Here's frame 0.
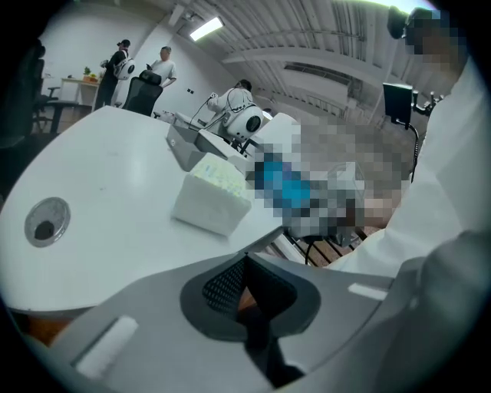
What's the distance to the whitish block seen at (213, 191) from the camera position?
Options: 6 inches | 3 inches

6 inches

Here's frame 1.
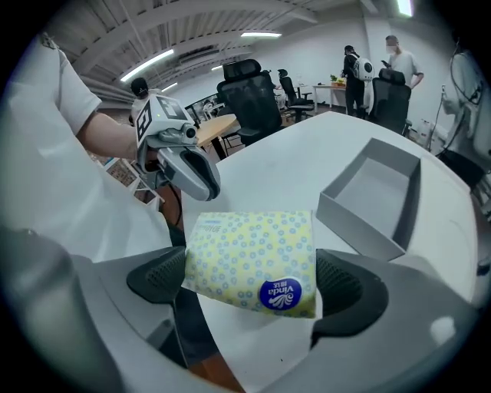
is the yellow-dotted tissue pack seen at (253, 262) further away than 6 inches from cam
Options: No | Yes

No

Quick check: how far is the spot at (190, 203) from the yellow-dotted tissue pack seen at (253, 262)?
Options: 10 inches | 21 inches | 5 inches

10 inches

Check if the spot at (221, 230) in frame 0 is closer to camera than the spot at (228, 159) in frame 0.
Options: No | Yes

Yes

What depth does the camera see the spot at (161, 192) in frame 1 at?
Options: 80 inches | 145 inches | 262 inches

80 inches

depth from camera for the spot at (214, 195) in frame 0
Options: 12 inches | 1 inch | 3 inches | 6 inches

6 inches

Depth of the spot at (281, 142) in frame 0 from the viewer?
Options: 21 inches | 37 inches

21 inches

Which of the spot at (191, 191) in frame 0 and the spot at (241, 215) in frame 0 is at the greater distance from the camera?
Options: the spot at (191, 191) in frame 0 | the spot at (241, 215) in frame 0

the spot at (241, 215) in frame 0

